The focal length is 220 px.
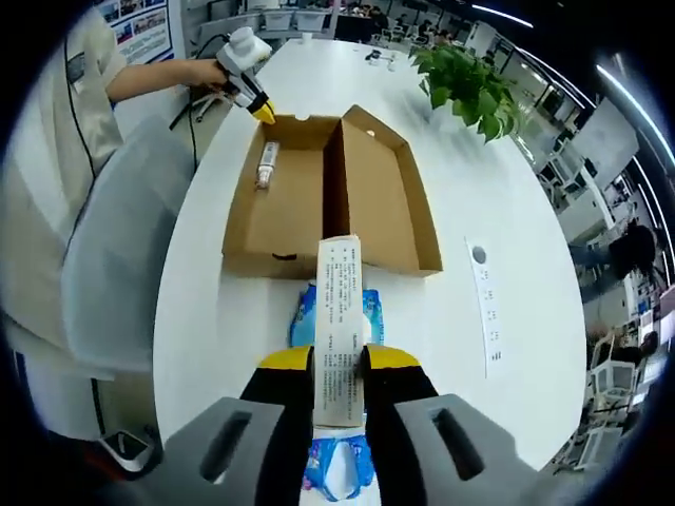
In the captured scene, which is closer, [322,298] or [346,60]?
[322,298]

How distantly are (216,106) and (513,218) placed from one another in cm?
253.8

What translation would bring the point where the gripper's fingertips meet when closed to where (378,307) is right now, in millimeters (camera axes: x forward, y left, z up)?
(155, -41, -21)

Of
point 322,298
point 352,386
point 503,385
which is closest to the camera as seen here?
point 352,386

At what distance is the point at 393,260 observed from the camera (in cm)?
31.3

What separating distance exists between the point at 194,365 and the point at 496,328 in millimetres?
522

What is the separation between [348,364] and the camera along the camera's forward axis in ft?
0.361

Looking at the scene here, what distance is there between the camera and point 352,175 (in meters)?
0.316

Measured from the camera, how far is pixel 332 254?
142 millimetres

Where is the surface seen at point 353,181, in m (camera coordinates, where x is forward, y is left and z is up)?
(0.312, -0.023, 0.098)

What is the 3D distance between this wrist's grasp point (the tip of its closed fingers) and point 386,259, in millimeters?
183

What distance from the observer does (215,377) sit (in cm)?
24.0

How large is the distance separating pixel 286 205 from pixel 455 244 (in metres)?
0.328

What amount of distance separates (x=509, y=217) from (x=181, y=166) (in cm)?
80.9

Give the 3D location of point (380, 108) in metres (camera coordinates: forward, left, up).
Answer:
(0.583, -0.131, 0.441)

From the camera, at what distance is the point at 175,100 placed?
1377 mm

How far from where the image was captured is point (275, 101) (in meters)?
0.531

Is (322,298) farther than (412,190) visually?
No

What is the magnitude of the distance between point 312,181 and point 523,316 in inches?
21.25

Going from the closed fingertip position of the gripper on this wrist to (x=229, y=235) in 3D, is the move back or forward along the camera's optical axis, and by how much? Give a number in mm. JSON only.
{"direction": "forward", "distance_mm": 126}

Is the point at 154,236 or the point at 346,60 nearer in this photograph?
the point at 154,236

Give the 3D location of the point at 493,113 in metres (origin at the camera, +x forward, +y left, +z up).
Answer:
(0.394, -0.406, 0.357)

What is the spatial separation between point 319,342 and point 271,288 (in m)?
0.213

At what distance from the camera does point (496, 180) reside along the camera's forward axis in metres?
0.529

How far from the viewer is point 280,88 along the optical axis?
0.578 metres

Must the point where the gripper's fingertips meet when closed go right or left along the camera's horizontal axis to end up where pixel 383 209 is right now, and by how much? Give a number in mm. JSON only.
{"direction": "right", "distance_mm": 59}

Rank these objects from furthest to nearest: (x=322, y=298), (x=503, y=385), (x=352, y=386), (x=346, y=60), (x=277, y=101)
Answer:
(x=346, y=60)
(x=277, y=101)
(x=503, y=385)
(x=322, y=298)
(x=352, y=386)
